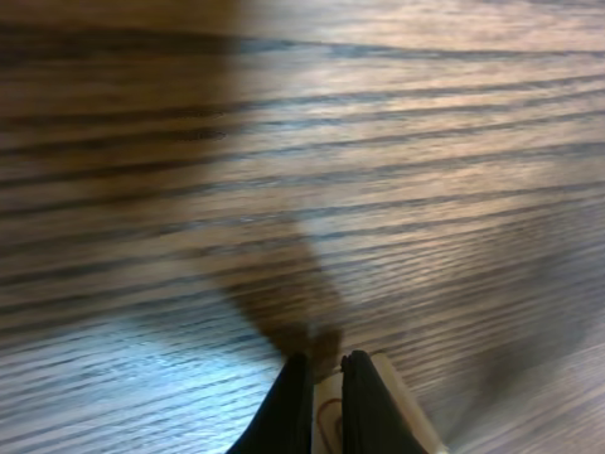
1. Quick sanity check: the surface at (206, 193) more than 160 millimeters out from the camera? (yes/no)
no
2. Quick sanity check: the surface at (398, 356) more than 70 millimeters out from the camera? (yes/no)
yes
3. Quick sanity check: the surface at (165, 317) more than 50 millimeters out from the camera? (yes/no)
yes
